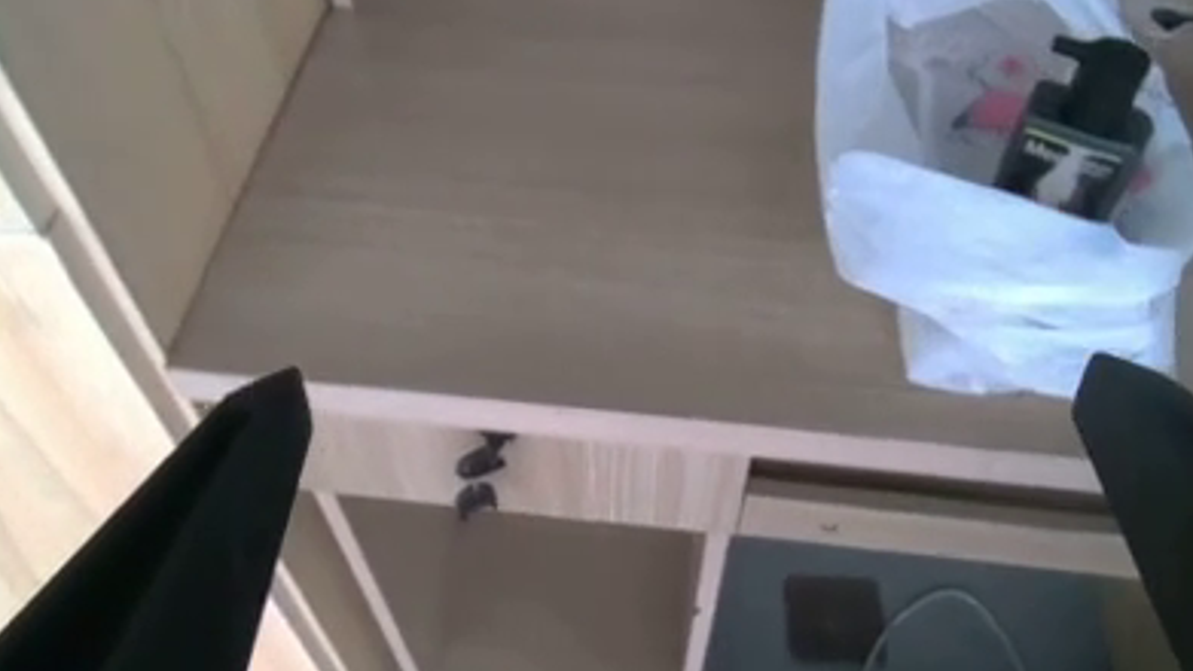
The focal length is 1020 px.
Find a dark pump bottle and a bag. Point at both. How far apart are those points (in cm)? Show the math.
Dark pump bottle: pixel (1072, 157), depth: about 51.1 cm
Bag: pixel (1032, 288), depth: about 44.9 cm
Difference across the image: about 9.0 cm
Depth difference = 51.1 - 44.9 = 6.2 cm
Total distance = sqrt(difference across the image^2 + depth difference^2) = sqrt(9.0^2 + 6.2^2) = 10.9 cm
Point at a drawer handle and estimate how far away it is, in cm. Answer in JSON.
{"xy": [483, 462], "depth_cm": 57.2}
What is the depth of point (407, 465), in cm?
61.4
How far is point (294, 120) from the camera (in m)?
0.655
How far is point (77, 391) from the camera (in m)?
0.549
